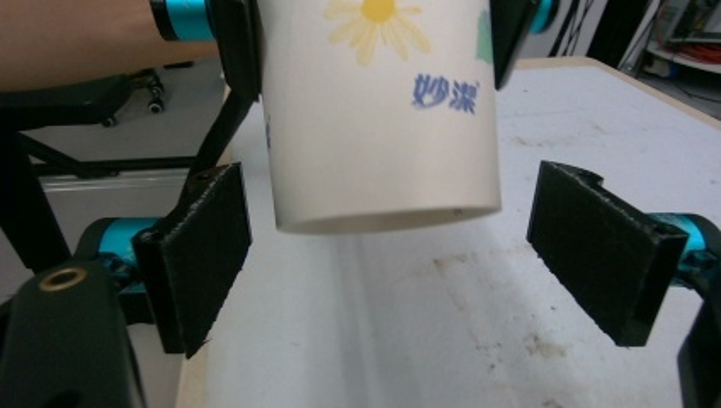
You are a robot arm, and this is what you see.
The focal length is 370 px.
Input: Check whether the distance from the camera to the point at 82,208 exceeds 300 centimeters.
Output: no
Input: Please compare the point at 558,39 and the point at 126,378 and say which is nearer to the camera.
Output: the point at 126,378
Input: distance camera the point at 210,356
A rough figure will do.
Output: 19 centimeters, roughly.
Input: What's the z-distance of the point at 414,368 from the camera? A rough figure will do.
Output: 19 centimeters.
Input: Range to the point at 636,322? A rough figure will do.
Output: I'd say 7 centimeters.
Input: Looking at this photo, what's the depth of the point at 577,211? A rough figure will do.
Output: Close to 9 centimeters.
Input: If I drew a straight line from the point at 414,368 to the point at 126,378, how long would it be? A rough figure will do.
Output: Looks like 17 centimeters.
